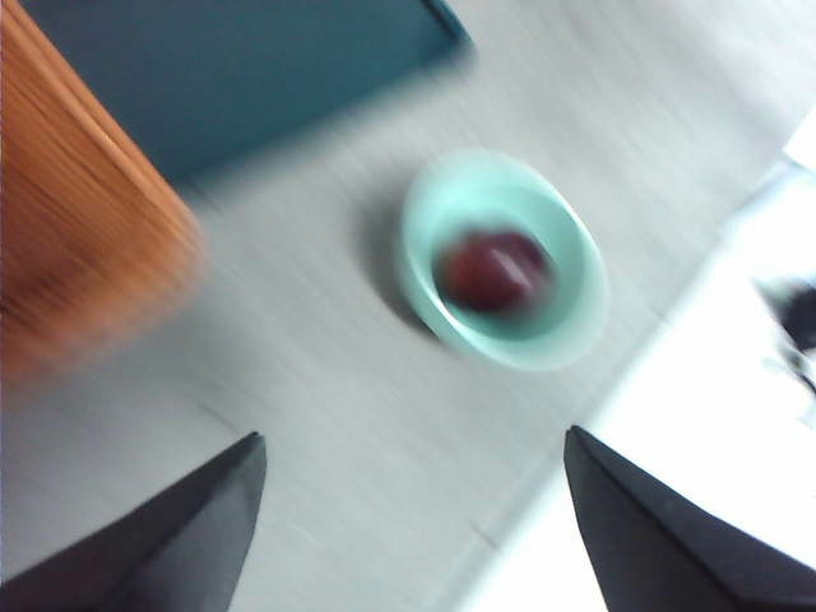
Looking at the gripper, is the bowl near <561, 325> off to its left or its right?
right
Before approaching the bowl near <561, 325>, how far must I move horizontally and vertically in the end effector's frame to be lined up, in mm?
85 mm right, 60 mm down
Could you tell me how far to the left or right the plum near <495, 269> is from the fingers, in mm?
42 mm right
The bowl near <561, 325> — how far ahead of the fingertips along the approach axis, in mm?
about 214 mm
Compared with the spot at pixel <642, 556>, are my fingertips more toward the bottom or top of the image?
top
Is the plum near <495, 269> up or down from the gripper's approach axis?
down
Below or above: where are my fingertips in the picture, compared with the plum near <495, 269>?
below
